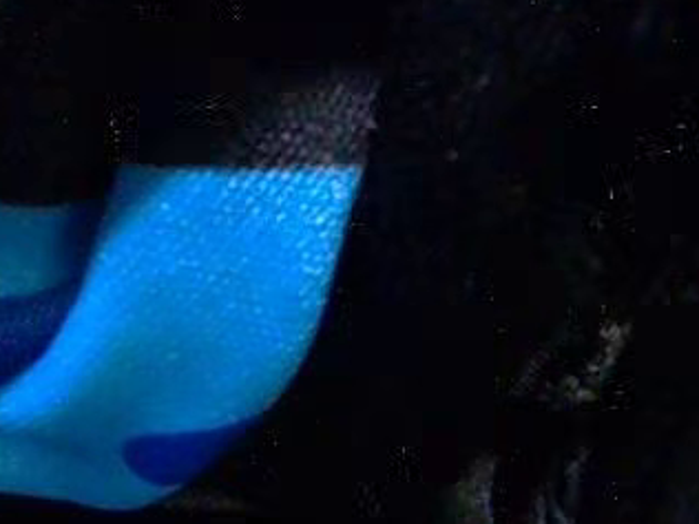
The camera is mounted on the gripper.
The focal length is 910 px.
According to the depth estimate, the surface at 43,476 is 5.9 cm from the camera.
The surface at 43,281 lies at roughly 5.5 cm from the camera.
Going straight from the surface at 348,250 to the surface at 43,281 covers 1.9 cm.
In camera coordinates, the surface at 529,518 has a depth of 7.4 cm.
